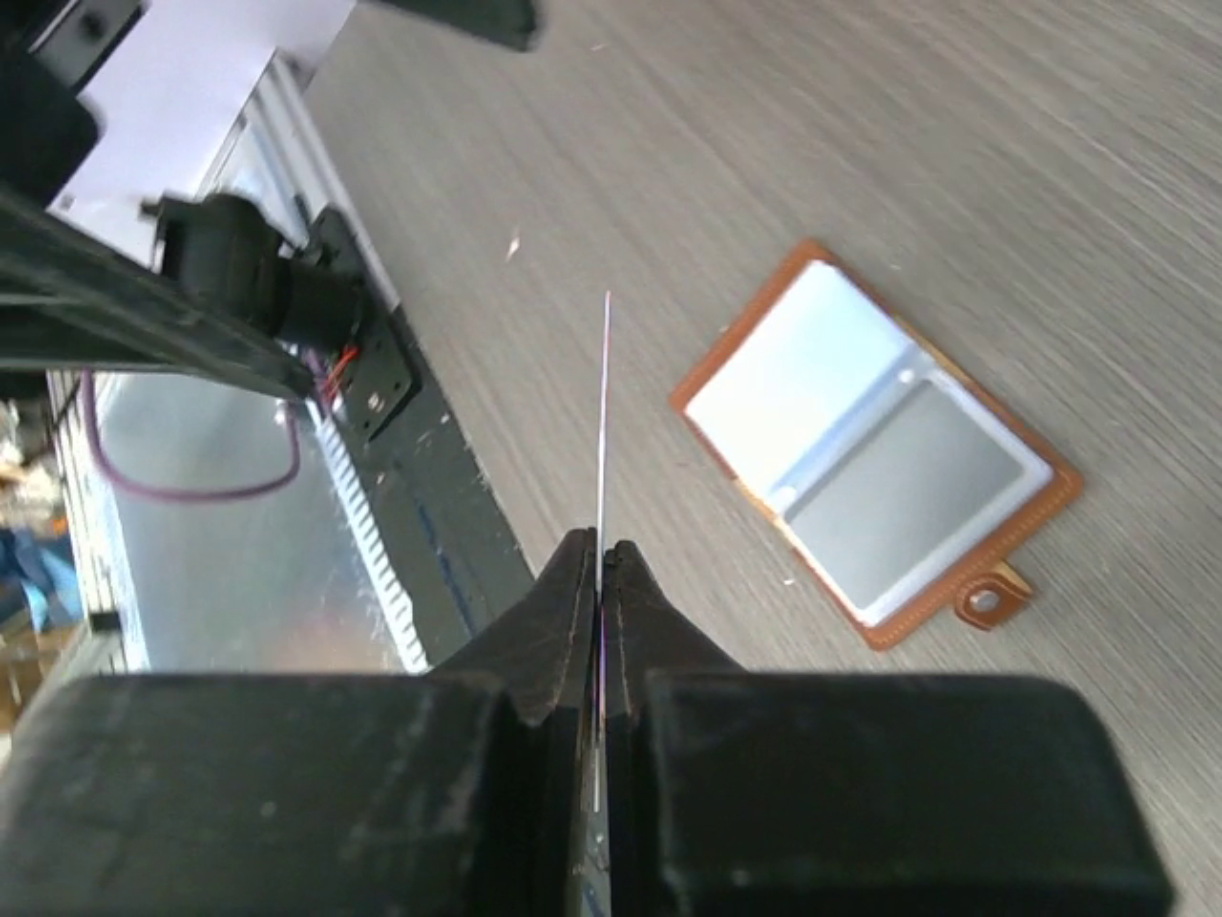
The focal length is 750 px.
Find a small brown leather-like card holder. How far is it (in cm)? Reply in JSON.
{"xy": [898, 476], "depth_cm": 30.4}
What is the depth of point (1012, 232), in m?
0.29
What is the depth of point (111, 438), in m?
0.83
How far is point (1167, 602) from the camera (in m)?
0.26
